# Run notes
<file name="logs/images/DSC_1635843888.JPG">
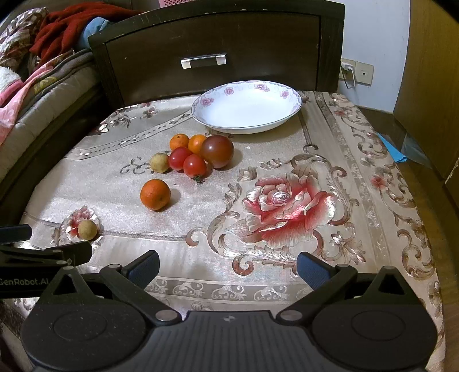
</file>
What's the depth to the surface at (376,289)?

The depth is 5.9 centimetres.

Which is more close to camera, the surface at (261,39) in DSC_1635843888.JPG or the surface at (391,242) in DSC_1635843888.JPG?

Looks like the surface at (391,242) in DSC_1635843888.JPG.

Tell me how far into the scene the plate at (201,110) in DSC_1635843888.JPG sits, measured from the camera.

It's roughly 34.0 centimetres from the lens.

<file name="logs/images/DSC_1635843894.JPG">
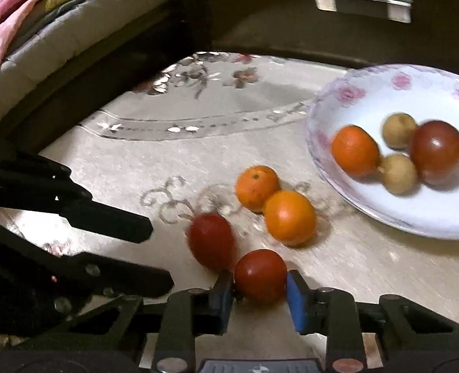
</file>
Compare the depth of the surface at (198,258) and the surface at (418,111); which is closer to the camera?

The closer one is the surface at (198,258).

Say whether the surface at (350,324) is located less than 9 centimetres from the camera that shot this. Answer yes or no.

Yes

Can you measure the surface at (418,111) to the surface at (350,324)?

approx 22.2 centimetres

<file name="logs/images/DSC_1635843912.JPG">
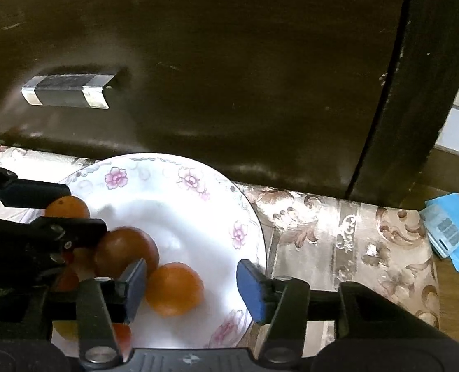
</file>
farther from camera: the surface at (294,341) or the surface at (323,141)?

The surface at (323,141) is further.

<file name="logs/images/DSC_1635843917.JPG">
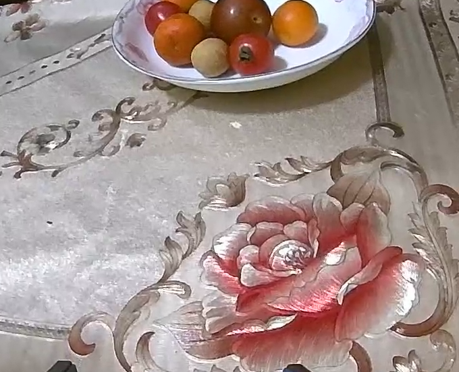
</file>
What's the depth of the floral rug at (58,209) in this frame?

Roughly 27.3 centimetres from the viewpoint.

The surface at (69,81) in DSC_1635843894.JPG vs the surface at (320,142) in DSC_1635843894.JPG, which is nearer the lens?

The nearer one is the surface at (320,142) in DSC_1635843894.JPG.

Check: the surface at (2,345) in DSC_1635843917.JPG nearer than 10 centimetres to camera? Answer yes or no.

No

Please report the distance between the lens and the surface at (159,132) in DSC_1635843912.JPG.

Roughly 23.2 centimetres from the viewpoint.

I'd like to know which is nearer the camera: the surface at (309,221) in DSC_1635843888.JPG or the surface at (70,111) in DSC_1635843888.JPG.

The surface at (309,221) in DSC_1635843888.JPG is in front.

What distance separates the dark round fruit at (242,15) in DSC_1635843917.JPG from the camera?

It's roughly 31.6 centimetres from the lens.

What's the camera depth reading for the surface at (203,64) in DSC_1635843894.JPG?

The depth is 38.1 centimetres.

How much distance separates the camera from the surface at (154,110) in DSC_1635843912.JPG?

The surface at (154,110) in DSC_1635843912.JPG sits about 21.7 centimetres away.

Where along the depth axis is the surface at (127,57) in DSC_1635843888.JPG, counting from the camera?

Looks like 35.0 centimetres.

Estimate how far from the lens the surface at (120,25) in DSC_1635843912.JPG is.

The surface at (120,25) in DSC_1635843912.JPG sits about 17.0 centimetres away.

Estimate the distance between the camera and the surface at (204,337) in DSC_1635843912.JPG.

It's roughly 15.7 centimetres from the lens.

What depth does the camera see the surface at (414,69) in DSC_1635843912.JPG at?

Depth: 14.2 centimetres.

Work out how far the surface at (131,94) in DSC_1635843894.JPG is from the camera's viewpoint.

It's 37.0 centimetres away.

